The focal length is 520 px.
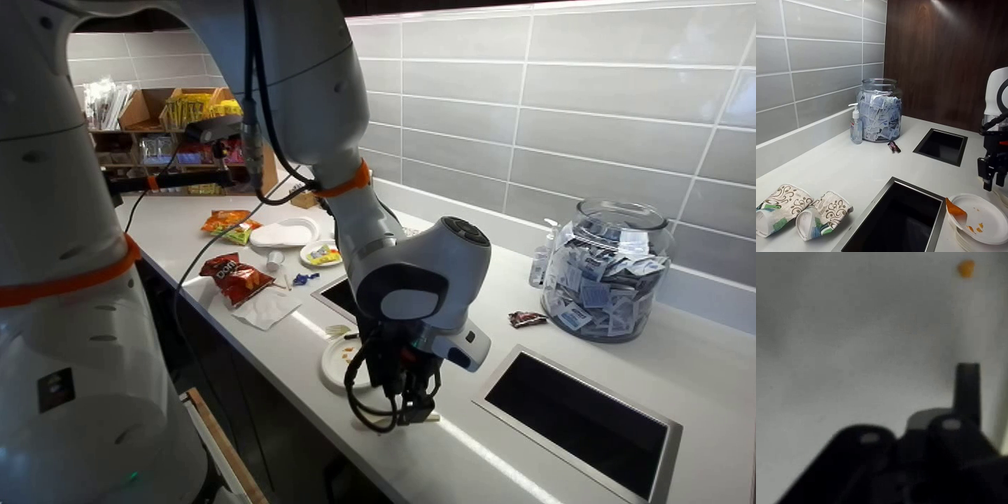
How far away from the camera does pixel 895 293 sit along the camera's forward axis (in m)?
0.172

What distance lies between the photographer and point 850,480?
10.6 cm

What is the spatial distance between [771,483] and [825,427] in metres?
0.027

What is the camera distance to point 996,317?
6.70 inches

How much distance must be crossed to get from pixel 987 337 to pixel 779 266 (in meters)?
0.072

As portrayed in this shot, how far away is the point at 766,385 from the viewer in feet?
0.596

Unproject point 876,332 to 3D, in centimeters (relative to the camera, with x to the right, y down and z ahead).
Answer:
(-0.2, -1.5, 17.5)

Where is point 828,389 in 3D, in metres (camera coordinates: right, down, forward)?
(-0.017, 0.004, 0.180)

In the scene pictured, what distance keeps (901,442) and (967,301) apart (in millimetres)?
64

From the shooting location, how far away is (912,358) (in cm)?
17.5

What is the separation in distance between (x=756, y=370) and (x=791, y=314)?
0.86 inches

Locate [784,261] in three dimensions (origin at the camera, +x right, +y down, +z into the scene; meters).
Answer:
(-0.031, -0.038, 0.173)

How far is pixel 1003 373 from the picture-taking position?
0.174m

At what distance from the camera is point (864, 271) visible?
171mm

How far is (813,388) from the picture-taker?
18.0 cm

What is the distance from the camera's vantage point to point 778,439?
0.606 feet

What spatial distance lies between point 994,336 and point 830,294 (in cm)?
5.6
